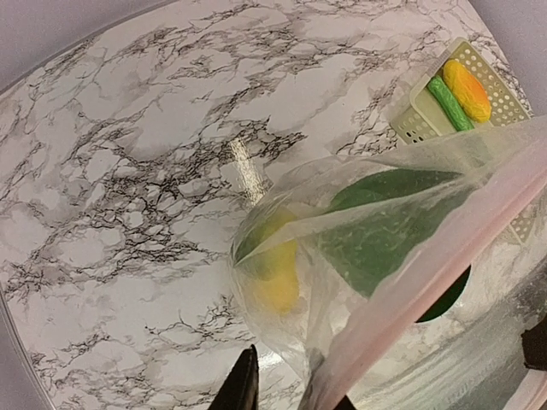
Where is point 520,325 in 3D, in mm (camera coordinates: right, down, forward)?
(477, 228, 402)

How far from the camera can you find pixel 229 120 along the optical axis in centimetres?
37.5

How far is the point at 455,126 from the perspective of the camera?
0.408 metres

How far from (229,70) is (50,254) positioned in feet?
1.246

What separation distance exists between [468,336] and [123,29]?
0.782m

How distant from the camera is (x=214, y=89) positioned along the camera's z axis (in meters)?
0.377

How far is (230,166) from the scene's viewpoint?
37.0 centimetres

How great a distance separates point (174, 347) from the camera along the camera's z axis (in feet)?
1.118

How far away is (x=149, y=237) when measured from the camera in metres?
0.351

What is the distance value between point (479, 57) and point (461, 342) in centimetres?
47.6

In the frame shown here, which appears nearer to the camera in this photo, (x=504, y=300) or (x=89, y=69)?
(x=89, y=69)

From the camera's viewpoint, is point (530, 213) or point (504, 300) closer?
point (530, 213)

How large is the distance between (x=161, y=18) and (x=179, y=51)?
0.291 feet

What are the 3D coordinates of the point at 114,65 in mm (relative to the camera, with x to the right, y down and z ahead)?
(-260, -229, 365)

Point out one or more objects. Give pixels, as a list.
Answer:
- pinkish zipper strip [444,273]

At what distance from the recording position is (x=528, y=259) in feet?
1.370

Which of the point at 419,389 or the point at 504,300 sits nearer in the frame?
the point at 419,389

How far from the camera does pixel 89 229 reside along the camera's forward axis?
0.342 meters
